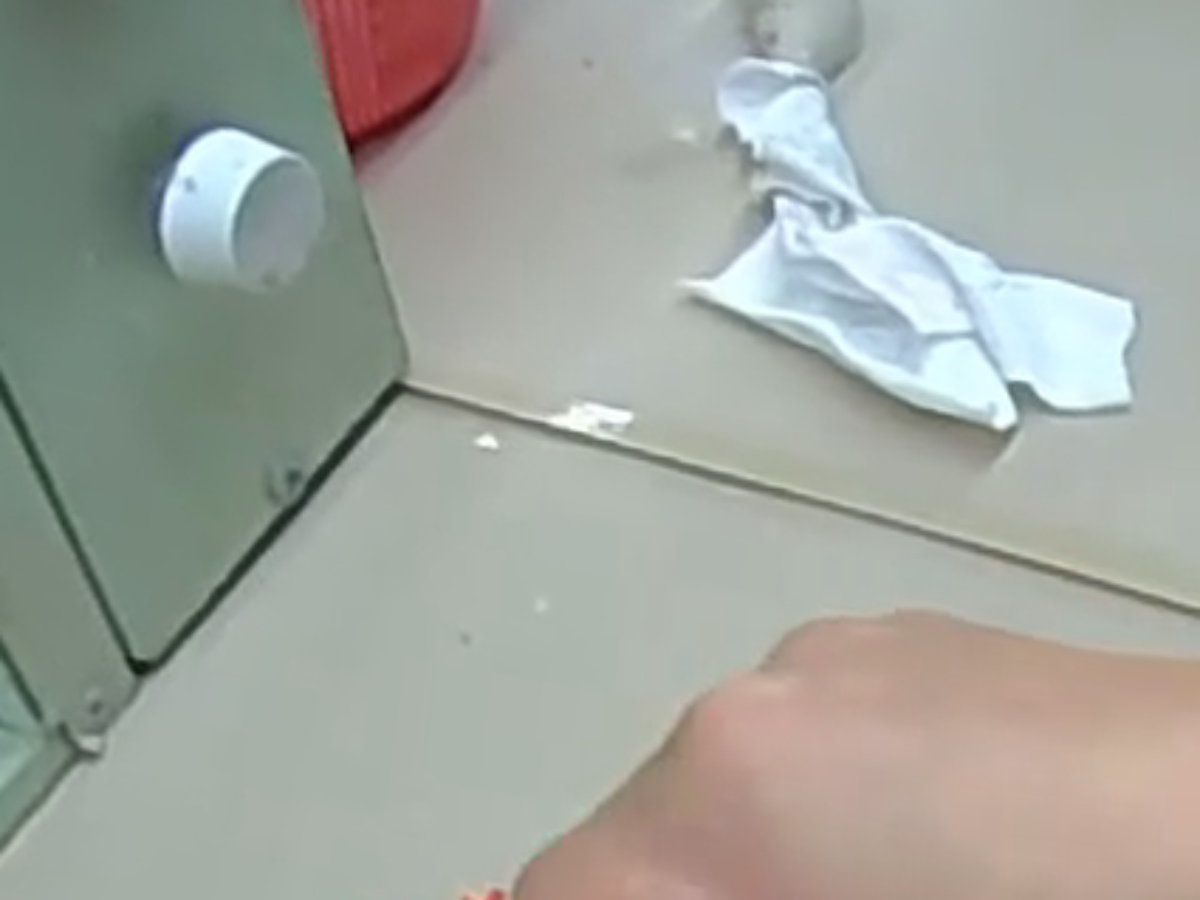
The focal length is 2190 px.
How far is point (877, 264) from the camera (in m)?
0.443
